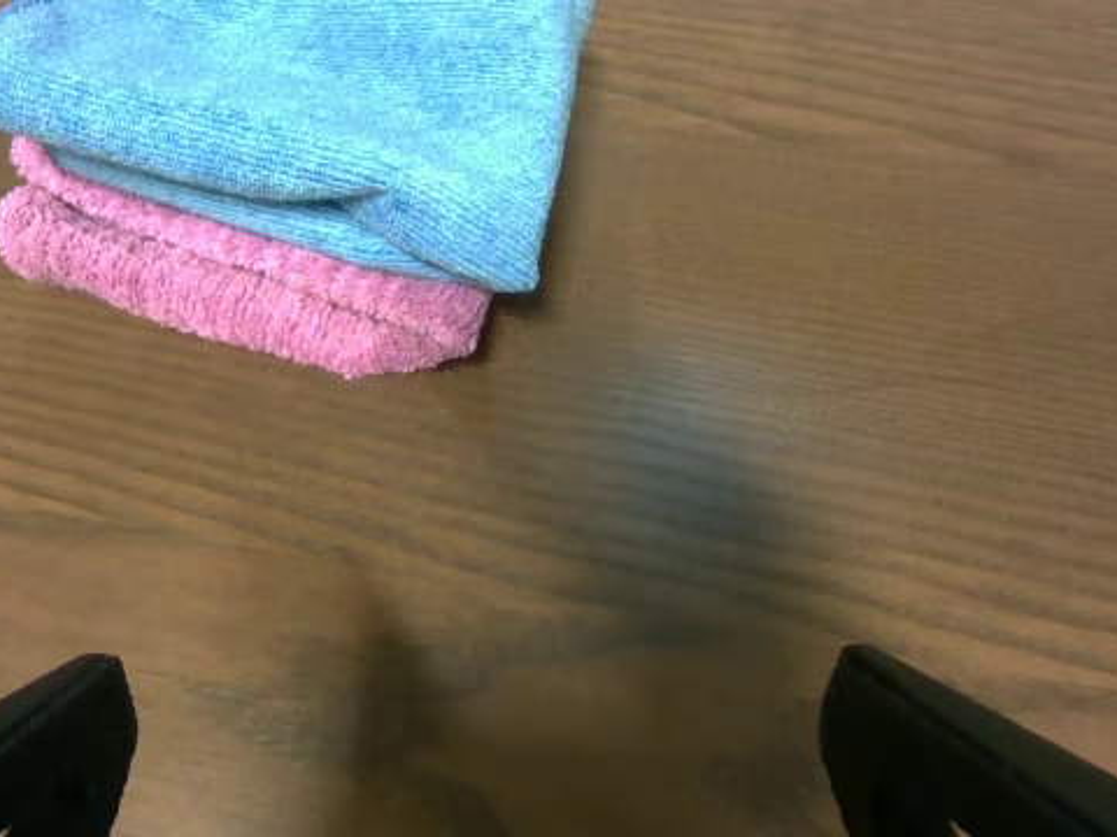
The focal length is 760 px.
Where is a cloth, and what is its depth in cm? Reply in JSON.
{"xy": [222, 282], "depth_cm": 21.5}
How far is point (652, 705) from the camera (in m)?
0.18
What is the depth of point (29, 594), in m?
0.19
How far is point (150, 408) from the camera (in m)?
0.22
